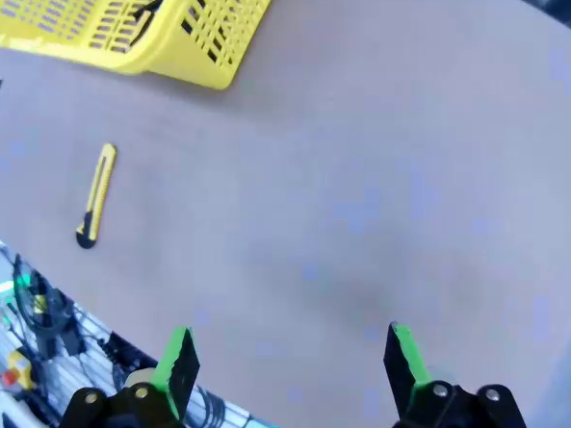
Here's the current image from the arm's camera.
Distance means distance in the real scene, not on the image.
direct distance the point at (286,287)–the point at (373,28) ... 12in.
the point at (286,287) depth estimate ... 15in.
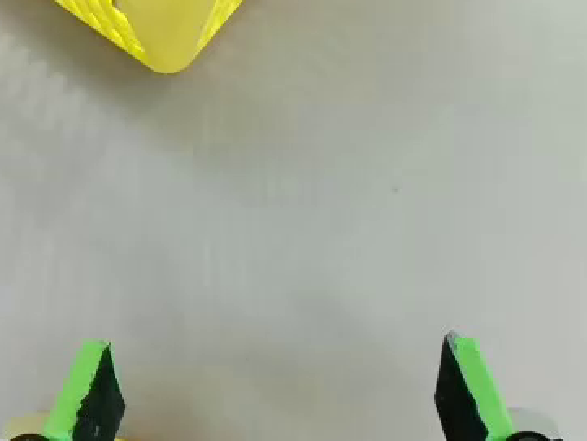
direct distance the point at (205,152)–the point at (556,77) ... 8in.
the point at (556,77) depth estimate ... 12in.
